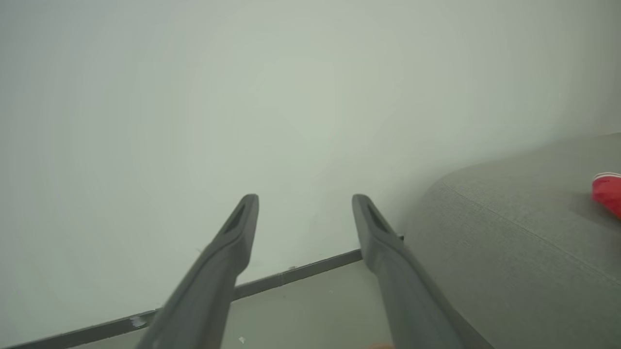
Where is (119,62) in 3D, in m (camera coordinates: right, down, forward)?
(-0.271, -0.152, 0.324)

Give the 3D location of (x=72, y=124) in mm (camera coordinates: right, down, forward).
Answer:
(-352, -66, 333)

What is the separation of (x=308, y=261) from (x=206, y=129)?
0.427 m

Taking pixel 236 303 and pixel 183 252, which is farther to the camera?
pixel 236 303

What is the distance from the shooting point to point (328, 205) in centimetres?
57.5

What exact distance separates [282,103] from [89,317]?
1.983 ft

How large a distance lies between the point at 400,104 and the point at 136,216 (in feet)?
1.883

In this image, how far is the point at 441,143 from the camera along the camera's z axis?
0.619m

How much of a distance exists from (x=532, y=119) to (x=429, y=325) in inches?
37.87

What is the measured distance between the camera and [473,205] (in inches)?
16.45

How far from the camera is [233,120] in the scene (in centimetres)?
41.4

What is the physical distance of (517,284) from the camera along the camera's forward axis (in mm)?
340

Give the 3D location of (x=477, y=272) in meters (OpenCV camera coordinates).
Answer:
(0.288, 0.179, 0.398)

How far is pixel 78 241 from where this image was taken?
40.3 centimetres

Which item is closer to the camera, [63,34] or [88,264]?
[63,34]

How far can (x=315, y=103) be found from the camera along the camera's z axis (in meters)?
0.453

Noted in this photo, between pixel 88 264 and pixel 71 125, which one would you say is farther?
pixel 88 264

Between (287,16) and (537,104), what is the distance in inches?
31.48

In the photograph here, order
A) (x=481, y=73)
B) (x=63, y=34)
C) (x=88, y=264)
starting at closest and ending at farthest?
1. (x=63, y=34)
2. (x=88, y=264)
3. (x=481, y=73)

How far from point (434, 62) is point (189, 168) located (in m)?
0.544

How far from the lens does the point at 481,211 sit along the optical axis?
0.405m

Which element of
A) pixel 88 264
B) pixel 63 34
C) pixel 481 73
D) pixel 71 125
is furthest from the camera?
pixel 481 73

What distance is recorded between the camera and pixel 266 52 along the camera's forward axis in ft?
1.266
